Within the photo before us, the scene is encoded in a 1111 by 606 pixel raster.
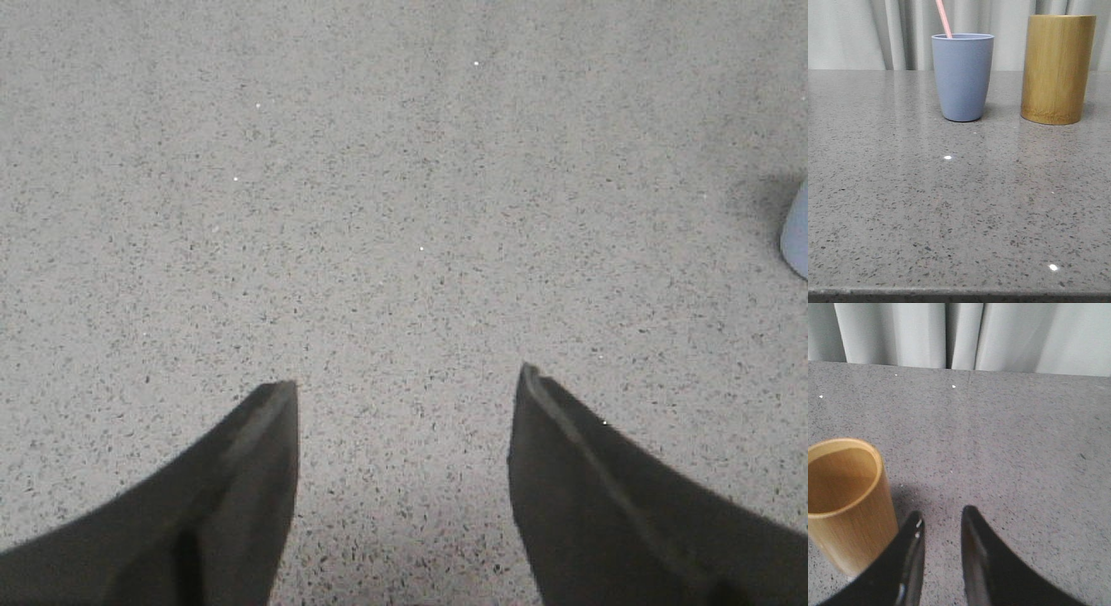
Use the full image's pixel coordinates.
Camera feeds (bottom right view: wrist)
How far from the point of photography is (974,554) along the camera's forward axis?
0.275 feet

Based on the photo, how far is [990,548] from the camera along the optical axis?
0.084 metres

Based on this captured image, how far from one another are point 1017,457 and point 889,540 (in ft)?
0.705

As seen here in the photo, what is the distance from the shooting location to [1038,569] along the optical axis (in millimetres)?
336

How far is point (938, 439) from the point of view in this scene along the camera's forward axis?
17.76 inches

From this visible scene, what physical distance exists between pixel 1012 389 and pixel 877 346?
0.261m

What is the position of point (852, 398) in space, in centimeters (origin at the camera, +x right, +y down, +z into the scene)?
(-17.6, -9.4, 50.5)

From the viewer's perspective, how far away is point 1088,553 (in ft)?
1.147

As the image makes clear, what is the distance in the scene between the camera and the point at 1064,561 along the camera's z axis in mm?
343

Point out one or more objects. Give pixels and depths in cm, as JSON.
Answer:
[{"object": "bamboo cylinder", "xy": [841, 498], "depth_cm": 30.9}]

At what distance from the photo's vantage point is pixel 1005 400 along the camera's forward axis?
0.511m

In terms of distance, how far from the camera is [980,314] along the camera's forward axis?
48.9 centimetres

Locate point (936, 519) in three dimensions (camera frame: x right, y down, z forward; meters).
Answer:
(-0.027, 0.076, 0.369)

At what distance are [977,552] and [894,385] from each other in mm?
482

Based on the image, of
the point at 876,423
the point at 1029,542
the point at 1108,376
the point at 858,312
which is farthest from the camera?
the point at 1108,376

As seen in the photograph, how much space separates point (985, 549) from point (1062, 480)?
1.155 ft

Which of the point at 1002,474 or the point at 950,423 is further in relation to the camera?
the point at 950,423

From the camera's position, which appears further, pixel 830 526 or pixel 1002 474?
pixel 1002 474
